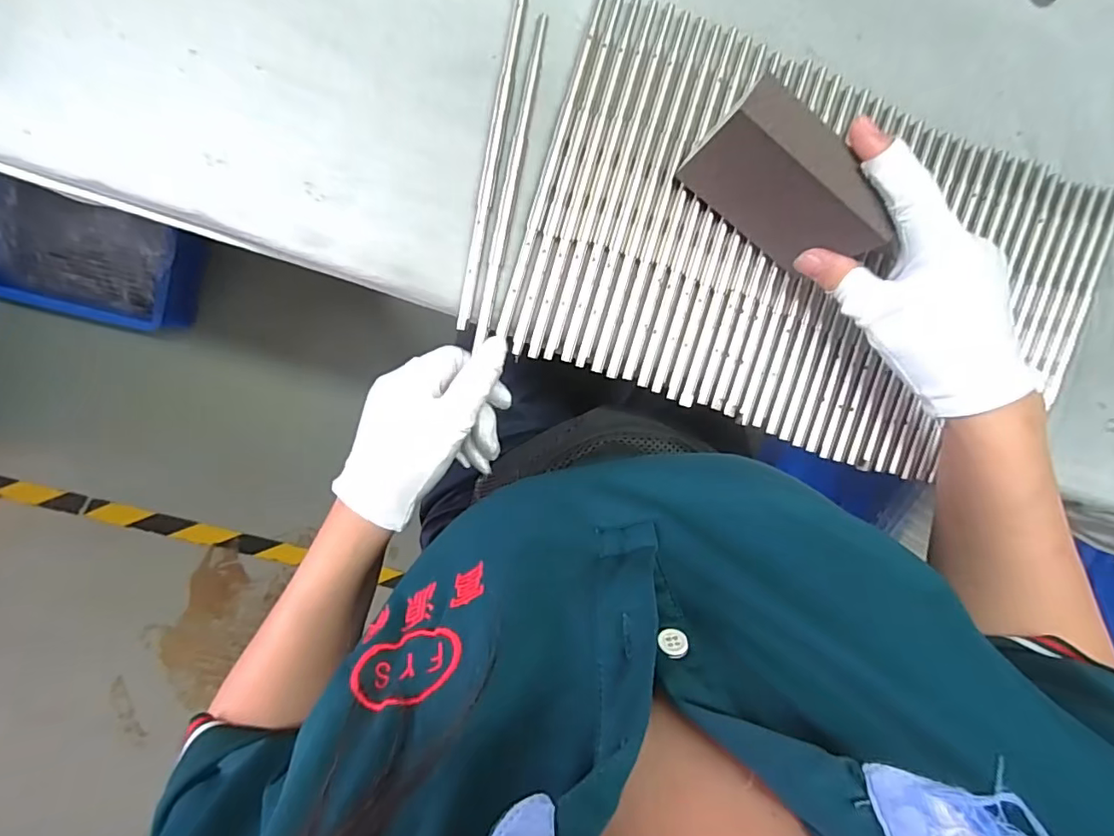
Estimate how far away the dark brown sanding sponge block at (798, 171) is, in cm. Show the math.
Endpoints: (733, 106), (891, 247)
Physical span: about 11.2 cm
Apparent span = sqrt((891 - 733)^2 + (247 - 106)^2) = 212 px
Focal length: about 530 px
Depth = focal length * physical span / apparent span = 530 * 11.2 / 212 = 28.0 cm
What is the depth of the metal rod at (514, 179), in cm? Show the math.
Endpoints: (541, 14), (482, 341)
Physical span: about 19.4 cm
Apparent span = sqrt((541 - 482)^2 + (341 - 14)^2) = 332 px
Depth = focal length * physical span / apparent span = 530 * 19.4 / 332 = 31.0 cm
